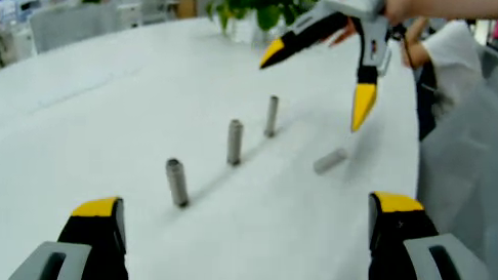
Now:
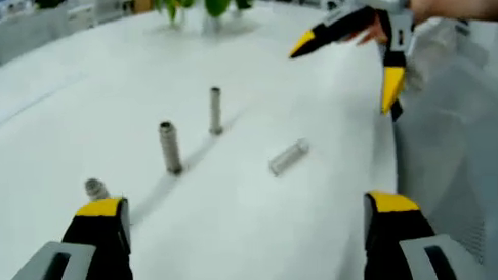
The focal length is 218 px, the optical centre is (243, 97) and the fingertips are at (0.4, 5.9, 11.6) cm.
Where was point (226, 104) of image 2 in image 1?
[283, 110]
